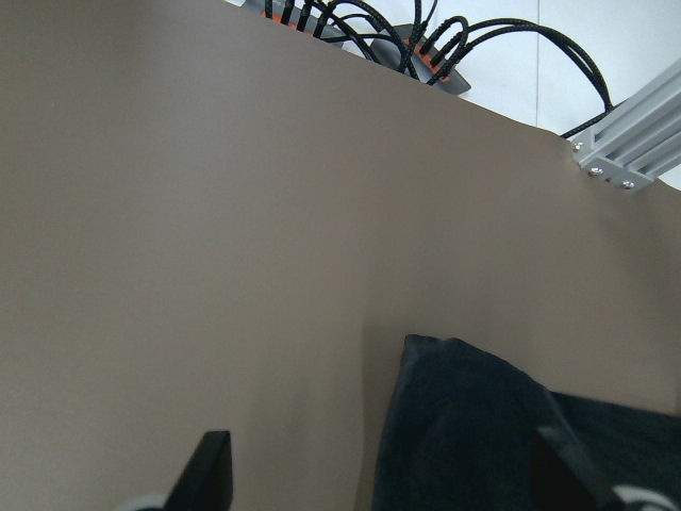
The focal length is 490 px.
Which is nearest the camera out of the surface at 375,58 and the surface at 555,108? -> Comparing how far the surface at 375,58 and the surface at 555,108 are from the camera, the nearer is the surface at 375,58.
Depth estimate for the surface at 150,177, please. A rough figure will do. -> The surface at 150,177 lies at roughly 12 inches from the camera.
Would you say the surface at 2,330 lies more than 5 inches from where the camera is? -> yes
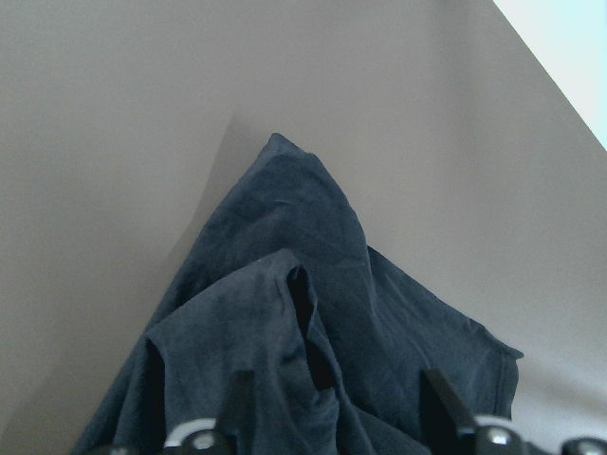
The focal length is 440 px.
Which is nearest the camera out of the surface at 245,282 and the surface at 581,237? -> Comparing how far the surface at 245,282 and the surface at 581,237 are from the camera, the nearer is the surface at 245,282.
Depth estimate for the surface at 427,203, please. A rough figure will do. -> The surface at 427,203 lies at roughly 15 inches from the camera.
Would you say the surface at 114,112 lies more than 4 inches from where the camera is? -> yes
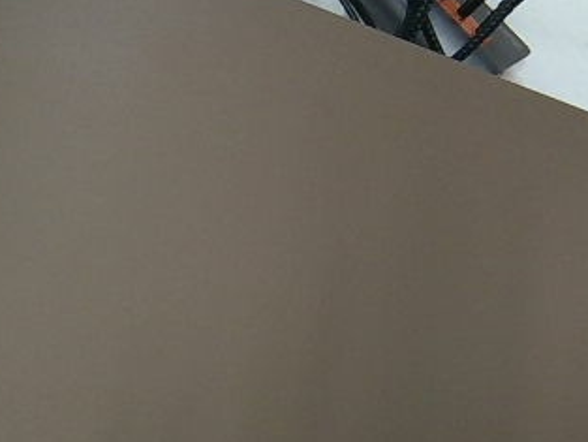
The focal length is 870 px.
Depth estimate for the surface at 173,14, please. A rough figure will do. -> The surface at 173,14 lies at roughly 14 inches from the camera.
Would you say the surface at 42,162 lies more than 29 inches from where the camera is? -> no
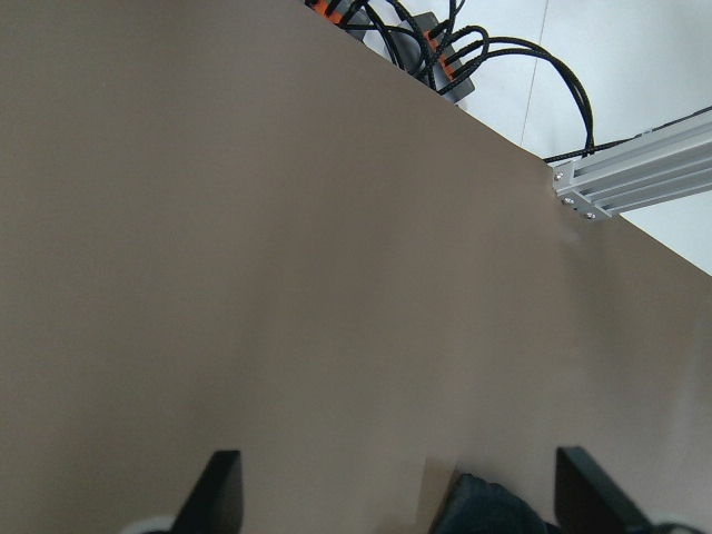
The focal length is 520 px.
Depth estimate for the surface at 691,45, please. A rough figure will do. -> The surface at 691,45 lies at roughly 33 inches from the camera.
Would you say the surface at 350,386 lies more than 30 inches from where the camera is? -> no
